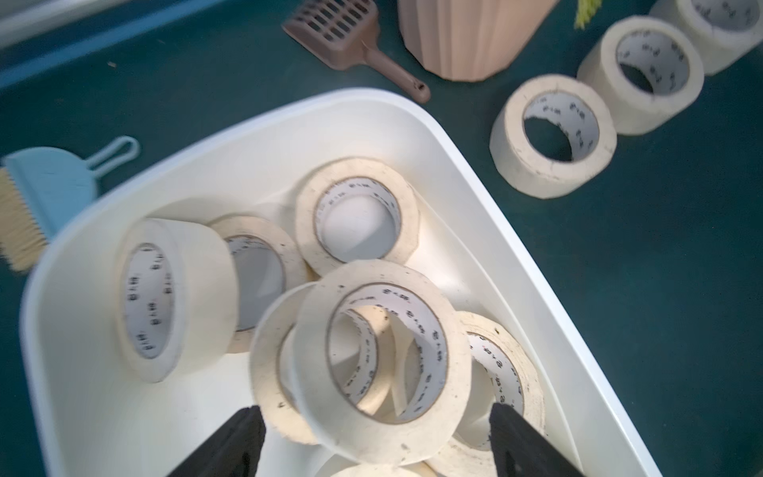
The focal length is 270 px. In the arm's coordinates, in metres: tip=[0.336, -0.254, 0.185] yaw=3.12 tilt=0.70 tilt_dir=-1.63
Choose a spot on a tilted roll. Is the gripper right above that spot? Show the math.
Tilted roll: pixel (381, 363)
Going straight down, the gripper lands at: (373, 351)
Gap right in the image ≈ 0.006 m
Gap up in the image ≈ -0.009 m
Image right, in the arm's axes = (cos(yaw), sin(yaw)) = (cos(3.12), sin(3.12)) = (-1.000, 0.022)
Image up, in the arm's axes = (-sin(yaw), cos(yaw)) = (-0.022, -1.000)
Move = gap right × image right + gap up × image up = 0.006 × (-1.000, 0.022) + (-0.009) × (-0.022, -1.000) = (-0.006, 0.009) m
Target = tip + move = (0.336, -0.254) + (-0.006, 0.009) = (0.330, -0.245) m
Length of the move = √((-0.006)² + 0.009²) = 0.011 m
Lined up (within 0.02 m)? 0.011 < 0.02, so yes
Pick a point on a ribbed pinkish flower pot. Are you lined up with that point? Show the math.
Ribbed pinkish flower pot: pixel (463, 37)
Going straight down, the gripper lands at: (373, 351)
Gap right in the image ≈ 0.085 m
Gap up in the image ≈ 0.270 m
Image right, in the arm's axes = (cos(yaw), sin(yaw)) = (cos(3.12), sin(3.12)) = (-1.000, 0.022)
Image up, in the arm's axes = (-sin(yaw), cos(yaw)) = (-0.022, -1.000)
Move = gap right × image right + gap up × image up = 0.085 × (-1.000, 0.022) + 0.270 × (-0.022, -1.000) = (-0.091, -0.268) m
Target = tip + move = (0.336, -0.254) + (-0.091, -0.268) = (0.245, -0.522) m
Length of the move = √((-0.091)² + (-0.268)²) = 0.283 m
Lined up (within 0.02 m)? 0.283 ≥ 0.02, so no
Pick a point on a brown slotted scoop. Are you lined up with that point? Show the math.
Brown slotted scoop: pixel (346, 33)
Going straight down, the gripper lands at: (373, 351)
Gap right in the image ≈ -0.032 m
Gap up in the image ≈ 0.314 m
Image right, in the arm's axes = (cos(yaw), sin(yaw)) = (cos(3.12), sin(3.12)) = (-1.000, 0.022)
Image up, in the arm's axes = (-sin(yaw), cos(yaw)) = (-0.022, -1.000)
Move = gap right × image right + gap up × image up = -0.032 × (-1.000, 0.022) + 0.314 × (-0.022, -1.000) = (0.025, -0.315) m
Target = tip + move = (0.336, -0.254) + (0.025, -0.315) = (0.361, -0.569) m
Length of the move = √(0.025² + (-0.315)²) = 0.316 m
Lined up (within 0.02 m)? 0.316 ≥ 0.02, so no
